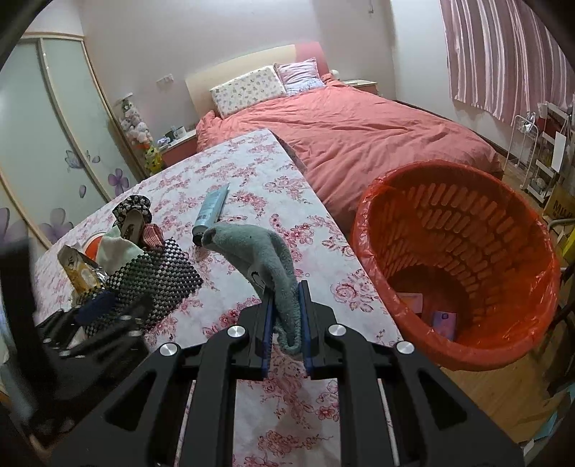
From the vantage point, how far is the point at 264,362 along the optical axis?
0.212ft

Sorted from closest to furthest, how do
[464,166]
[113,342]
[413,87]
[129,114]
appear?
[113,342]
[464,166]
[129,114]
[413,87]

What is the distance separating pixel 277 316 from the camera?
0.323 feet

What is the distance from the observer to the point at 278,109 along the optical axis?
158.5 centimetres

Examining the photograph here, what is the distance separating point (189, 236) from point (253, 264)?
0.177m

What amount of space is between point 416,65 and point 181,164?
2.938m

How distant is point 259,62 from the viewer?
1.725 meters

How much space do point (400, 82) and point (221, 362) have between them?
3.348 meters

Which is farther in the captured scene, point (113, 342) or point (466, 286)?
point (466, 286)

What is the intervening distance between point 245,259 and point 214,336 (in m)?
0.054

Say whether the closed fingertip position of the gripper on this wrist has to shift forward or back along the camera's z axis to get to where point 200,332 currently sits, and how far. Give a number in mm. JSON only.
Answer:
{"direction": "forward", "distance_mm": 36}

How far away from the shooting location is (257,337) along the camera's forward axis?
74mm

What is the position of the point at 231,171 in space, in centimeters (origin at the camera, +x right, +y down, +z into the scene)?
(-9.4, -10.5, 35.4)

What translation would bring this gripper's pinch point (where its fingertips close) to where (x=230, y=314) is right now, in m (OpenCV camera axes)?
(-0.048, 0.030, 0.043)

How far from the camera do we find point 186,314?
0.180 metres

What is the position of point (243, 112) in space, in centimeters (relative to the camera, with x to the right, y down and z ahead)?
(-38.0, -105.9, 171.3)

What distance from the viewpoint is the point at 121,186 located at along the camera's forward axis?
159.7 cm

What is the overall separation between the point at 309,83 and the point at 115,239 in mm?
2240

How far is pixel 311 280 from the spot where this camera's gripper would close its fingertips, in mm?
53

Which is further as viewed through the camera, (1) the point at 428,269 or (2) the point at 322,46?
(2) the point at 322,46

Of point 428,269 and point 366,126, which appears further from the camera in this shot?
point 366,126

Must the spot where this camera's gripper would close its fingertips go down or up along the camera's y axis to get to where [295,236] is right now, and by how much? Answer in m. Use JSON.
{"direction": "up", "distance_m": 0.034}

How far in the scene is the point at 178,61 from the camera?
150.6 cm

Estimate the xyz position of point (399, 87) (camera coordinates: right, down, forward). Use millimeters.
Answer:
(1531, -2001, 2255)

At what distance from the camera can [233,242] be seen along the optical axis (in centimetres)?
12.3

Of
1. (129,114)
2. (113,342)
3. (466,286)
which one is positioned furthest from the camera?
(129,114)

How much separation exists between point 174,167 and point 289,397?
1.654 feet
